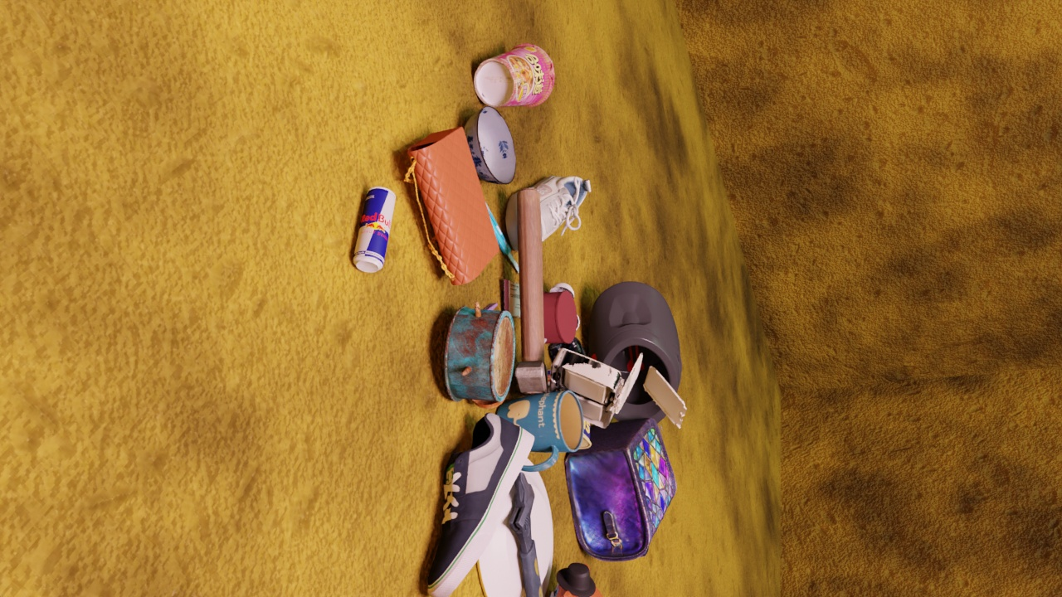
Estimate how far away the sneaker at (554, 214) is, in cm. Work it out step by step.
Edge pixels: (504, 220), (591, 190)
Actual size across the line of sight ≈ 14.8 cm
Apparent size = sqrt((591 - 504)^2 + (220 - 190)^2) = 92 px
Focal length ≈ 760 px
Depth = focal length * actual size / apparent size = 760 * 14.8 / 92 = 122.3 cm
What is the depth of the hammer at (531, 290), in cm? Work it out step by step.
Edge pixels: (525, 189), (531, 393)
Actual size across the line of sight ≈ 29.3 cm
Apparent size = sqrt((531 - 525)^2 + (393 - 189)^2) = 204 px
Depth = focal length * actual size / apparent size = 760 * 29.3 / 204 = 109.2 cm
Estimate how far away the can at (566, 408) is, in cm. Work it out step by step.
Edge pixels: (556, 380), (573, 449)
Actual size across the line of sight ≈ 11.2 cm
Apparent size = sqrt((573 - 556)^2 + (449 - 380)^2) = 71 px
Depth = focal length * actual size / apparent size = 760 * 11.2 / 71 = 119.9 cm
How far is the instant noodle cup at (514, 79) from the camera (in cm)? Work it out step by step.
Edge pixels: (473, 75), (555, 75)
Actual size across the line of sight ≈ 12.5 cm
Apparent size = 555 - 473 = 82 px
Depth = focal length * actual size / apparent size = 760 * 12.5 / 82 = 115.9 cm
